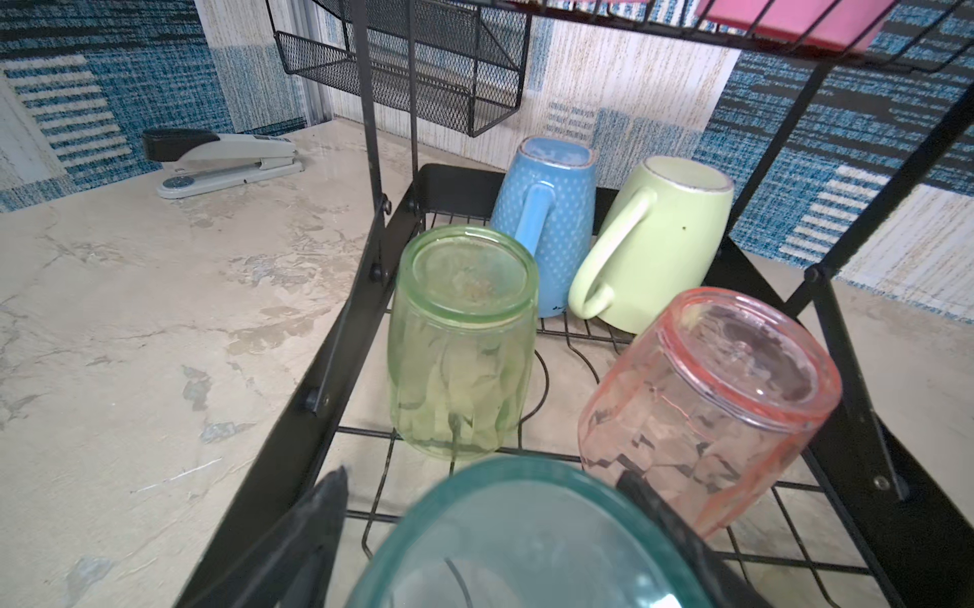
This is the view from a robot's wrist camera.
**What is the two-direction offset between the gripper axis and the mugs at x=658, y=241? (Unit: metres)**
0.113 metres to the right, 0.021 metres up

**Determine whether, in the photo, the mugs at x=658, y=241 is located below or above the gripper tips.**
above

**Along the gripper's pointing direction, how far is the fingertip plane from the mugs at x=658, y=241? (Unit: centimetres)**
roughly 15.3 centimetres

